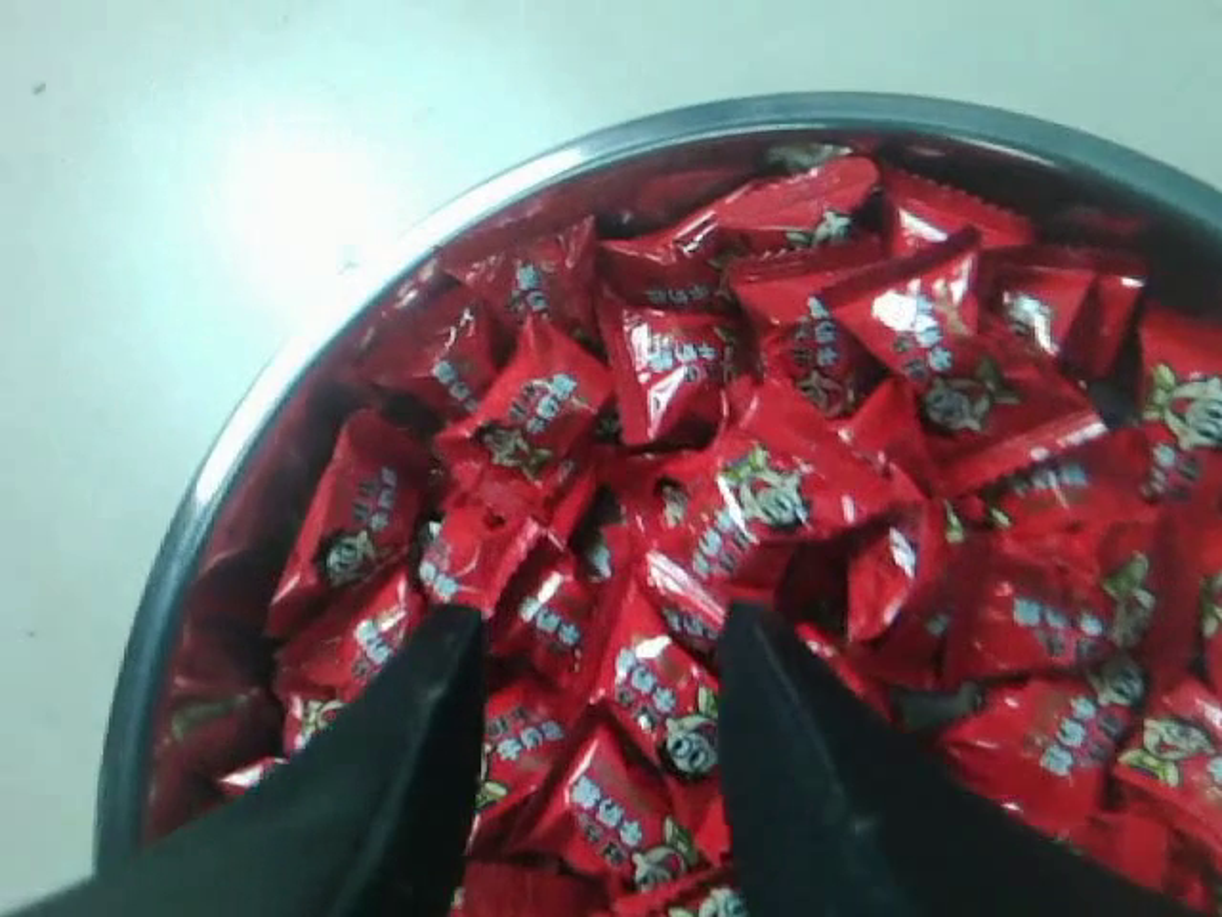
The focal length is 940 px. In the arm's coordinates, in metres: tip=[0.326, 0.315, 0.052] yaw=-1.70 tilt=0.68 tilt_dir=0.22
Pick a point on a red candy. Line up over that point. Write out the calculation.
Red candy: at (659, 698)
Spot straight below the gripper: (672, 674)
Gap right in the image ≈ -0.002 m
Gap up in the image ≈ -0.004 m
Image right, in the arm's axes = (cos(yaw), sin(yaw)) = (cos(-1.70), sin(-1.70)) = (-0.129, -0.992)
Image up, in the arm's axes = (-sin(yaw), cos(yaw)) = (0.992, -0.129)
Move = gap right · image right + gap up · image up = -0.002 · (-0.129, -0.992) + (-0.004) · (0.992, -0.129) = (-0.004, 0.003) m
New position = tip + move = (0.326, 0.315) + (-0.004, 0.003) = (0.322, 0.318) m
Length of the move = √((-0.004)² + 0.003²) = 0.005 m
Lined up already (within 0.02 m)? 0.005 < 0.02, so yes
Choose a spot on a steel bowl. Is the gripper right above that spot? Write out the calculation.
Steel bowl: at (231, 449)
Spot straight below the gripper: (672, 674)
Gap right in the image ≈ -0.085 m
Gap up in the image ≈ 0.041 m
Image right, in the arm's axes = (cos(yaw), sin(yaw)) = (cos(-1.70), sin(-1.70)) = (-0.129, -0.992)
Image up, in the arm's axes = (-sin(yaw), cos(yaw)) = (0.992, -0.129)
Move = gap right · image right + gap up · image up = -0.085 · (-0.129, -0.992) + 0.041 · (0.992, -0.129) = (0.052, 0.079) m
New position = tip + move = (0.326, 0.315) + (0.052, 0.079) = (0.378, 0.394) m
Length of the move = √(0.052² + 0.079²) = 0.095 m
Lined up (within 0.02 m)? 0.095 ≥ 0.02, so no
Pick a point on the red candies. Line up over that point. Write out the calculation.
Red candies: at (764, 488)
Spot straight below the gripper: (672, 674)
Gap right in the image ≈ 0.017 m
Gap up in the image ≈ 0.030 m
Image right, in the arm's axes = (cos(yaw), sin(yaw)) = (cos(-1.70), sin(-1.70)) = (-0.129, -0.992)
Image up, in the arm's axes = (-sin(yaw), cos(yaw)) = (0.992, -0.129)
Move = gap right · image right + gap up · image up = 0.017 · (-0.129, -0.992) + 0.030 · (0.992, -0.129) = (0.028, -0.021) m
New position = tip + move = (0.326, 0.315) + (0.028, -0.021) = (0.354, 0.294) m
Length of the move = √(0.028² + (-0.021)²) = 0.035 m
Lined up already (within 0.02 m)? 0.035 ≥ 0.02, so no
